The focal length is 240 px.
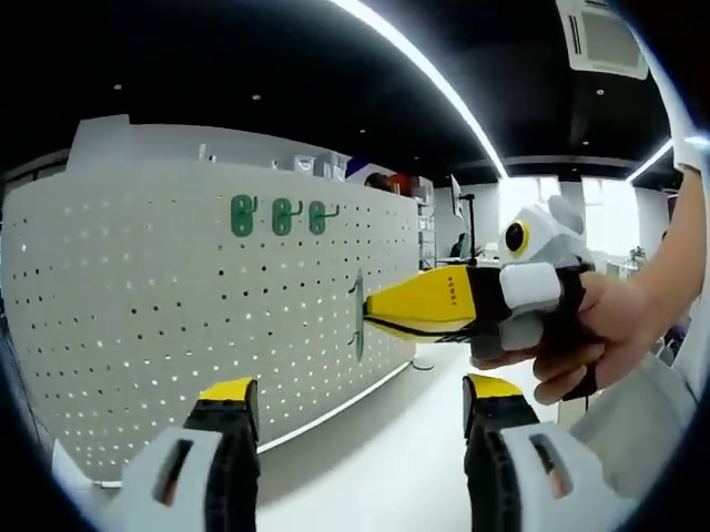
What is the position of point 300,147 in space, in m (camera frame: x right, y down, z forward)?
(-0.862, -1.815, 3.035)

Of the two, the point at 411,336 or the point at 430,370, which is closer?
the point at 411,336

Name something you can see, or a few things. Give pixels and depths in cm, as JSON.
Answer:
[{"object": "pegboard", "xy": [166, 321], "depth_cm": 16.9}]

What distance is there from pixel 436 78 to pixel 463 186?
4057mm

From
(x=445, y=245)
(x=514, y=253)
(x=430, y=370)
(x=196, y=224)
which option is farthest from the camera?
(x=445, y=245)

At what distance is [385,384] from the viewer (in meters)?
0.43

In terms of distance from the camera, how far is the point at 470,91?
2.04m

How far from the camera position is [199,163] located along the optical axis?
0.589ft

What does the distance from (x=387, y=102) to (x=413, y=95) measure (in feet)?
1.13

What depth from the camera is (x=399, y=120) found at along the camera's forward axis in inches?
111.16

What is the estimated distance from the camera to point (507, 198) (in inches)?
178.02

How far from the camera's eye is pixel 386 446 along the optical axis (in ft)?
0.88

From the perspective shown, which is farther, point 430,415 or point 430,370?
point 430,370

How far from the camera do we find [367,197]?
1.212 feet

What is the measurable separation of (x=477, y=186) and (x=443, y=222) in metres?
1.33

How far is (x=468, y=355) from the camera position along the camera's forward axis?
0.52m

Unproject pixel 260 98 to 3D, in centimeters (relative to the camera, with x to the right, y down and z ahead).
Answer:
(-111.0, -195.3, 193.2)

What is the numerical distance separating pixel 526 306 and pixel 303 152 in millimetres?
3594
